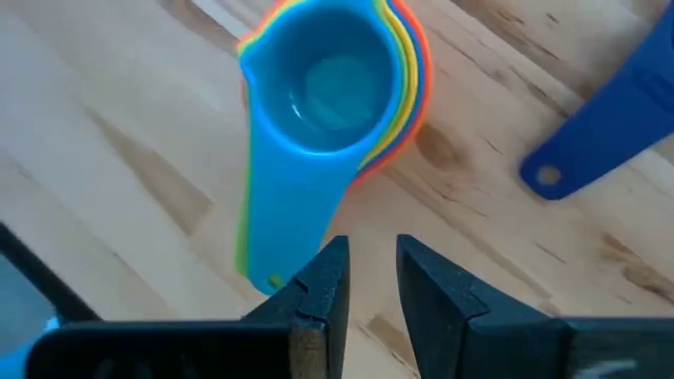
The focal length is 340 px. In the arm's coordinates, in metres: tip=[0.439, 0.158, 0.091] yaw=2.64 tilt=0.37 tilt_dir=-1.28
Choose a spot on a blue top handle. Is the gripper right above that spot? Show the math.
Blue top handle: at (623, 120)
Where the gripper would land: (405, 206)
Gap right in the image ≈ 0.101 m
Gap up in the image ≈ 0.046 m
Image right, in the arm's axes = (cos(yaw), sin(yaw)) = (cos(2.64), sin(2.64)) = (-0.877, 0.481)
Image up, in the arm's axes = (-sin(yaw), cos(yaw)) = (-0.481, -0.877)
Move = gap right · image right + gap up · image up = 0.101 · (-0.877, 0.481) + 0.046 · (-0.481, -0.877) = (-0.111, 0.008) m
New position = tip + move = (0.439, 0.158) + (-0.111, 0.008) = (0.328, 0.166) m
Length of the move = √((-0.111)² + 0.008²) = 0.111 m
Lined up (within 0.02 m)? 0.111 ≥ 0.02, so no
